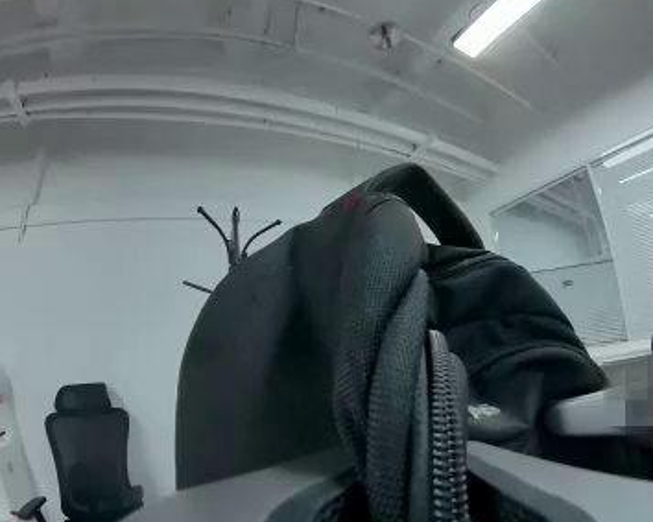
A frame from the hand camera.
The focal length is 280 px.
<question>Where along the depth axis is the point at x=447, y=91, counting from the camera (m)? Tell me briefly.</question>
<answer>It's roughly 2.50 metres from the lens.</answer>
<question>Compute the depth of the point at x=506, y=233 in camera coordinates. (Unit: m) Tell me briefly.</question>
<answer>About 2.36 metres from the camera.</answer>
<question>What's the z-distance of the point at x=323, y=141 from the camera (m)? Tell me briefly.</question>
<answer>I'd estimate 2.48 metres.</answer>
<question>What's the depth of the point at x=476, y=128 in this frame (m)? Tell me briefly.</question>
<answer>Somewhere near 2.67 metres.</answer>
<question>Distance of the point at x=594, y=288 from camera < 0.9 metres? (Y/N)</question>
<answer>N</answer>
<question>Report the depth value at the point at x=565, y=152. (Unit: m) Tell me briefly.</question>
<answer>1.71 metres from the camera.</answer>
